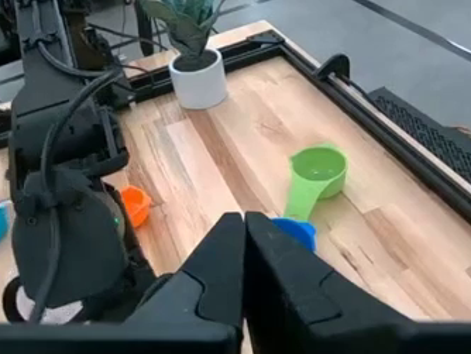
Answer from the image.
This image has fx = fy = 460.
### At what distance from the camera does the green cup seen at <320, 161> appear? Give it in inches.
24.4 inches

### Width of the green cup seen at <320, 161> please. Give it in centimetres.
6.5 centimetres

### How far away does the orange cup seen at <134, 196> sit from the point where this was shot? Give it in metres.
0.642 metres

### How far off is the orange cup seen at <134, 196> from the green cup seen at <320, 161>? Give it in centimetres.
26.0 centimetres

